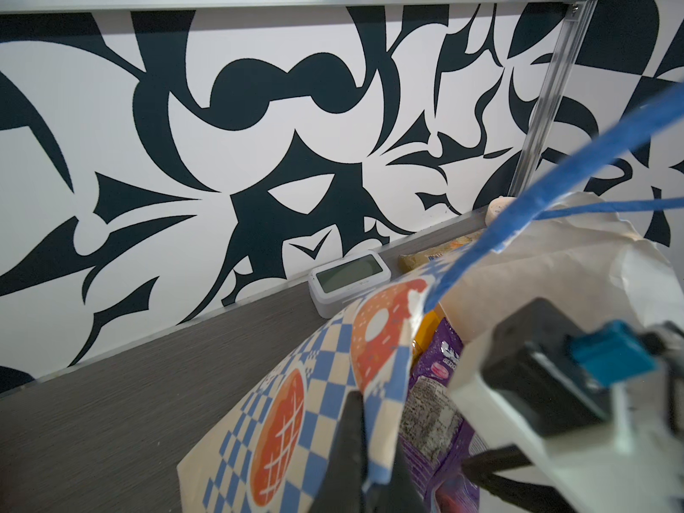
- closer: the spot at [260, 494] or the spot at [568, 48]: The spot at [260, 494].
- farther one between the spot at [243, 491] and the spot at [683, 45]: The spot at [683, 45].
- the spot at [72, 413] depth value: 40 cm.
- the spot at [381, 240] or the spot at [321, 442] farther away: The spot at [381, 240].
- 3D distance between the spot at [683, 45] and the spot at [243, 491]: 83 cm.
